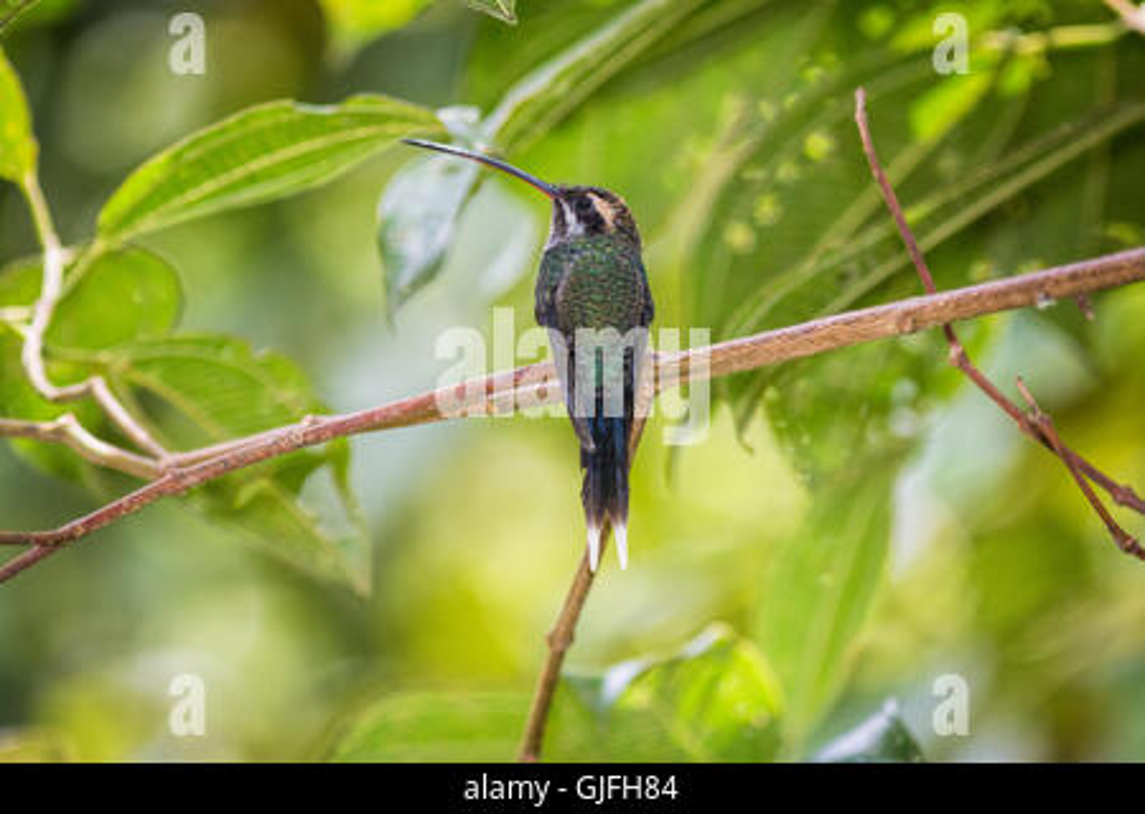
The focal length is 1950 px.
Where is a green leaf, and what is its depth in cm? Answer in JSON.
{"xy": [258, 158], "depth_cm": 42.7}
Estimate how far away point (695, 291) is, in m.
0.460
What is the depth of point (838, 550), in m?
0.485
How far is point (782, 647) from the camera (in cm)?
48.4
